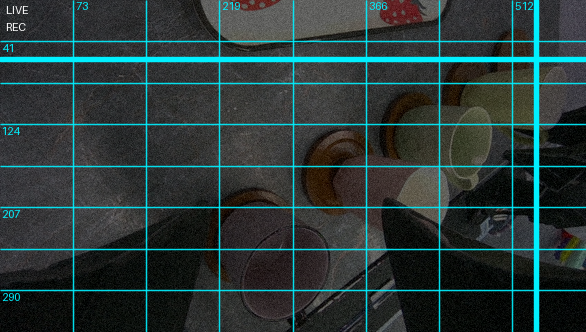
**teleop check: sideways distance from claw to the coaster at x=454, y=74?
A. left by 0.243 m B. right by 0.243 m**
B. right by 0.243 m

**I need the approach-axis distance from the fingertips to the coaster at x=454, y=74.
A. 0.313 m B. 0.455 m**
A. 0.313 m

